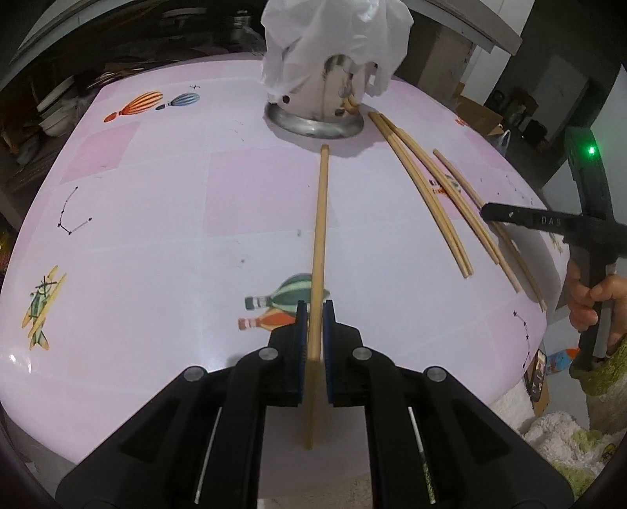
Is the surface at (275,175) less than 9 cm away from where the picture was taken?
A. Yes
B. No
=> B
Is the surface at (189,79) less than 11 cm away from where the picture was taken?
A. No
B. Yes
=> A
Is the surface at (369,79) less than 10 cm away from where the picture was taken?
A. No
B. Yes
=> A
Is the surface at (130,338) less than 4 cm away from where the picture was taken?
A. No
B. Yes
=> A
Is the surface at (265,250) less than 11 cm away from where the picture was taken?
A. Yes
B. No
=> B
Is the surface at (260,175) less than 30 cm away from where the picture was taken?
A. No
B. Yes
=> B
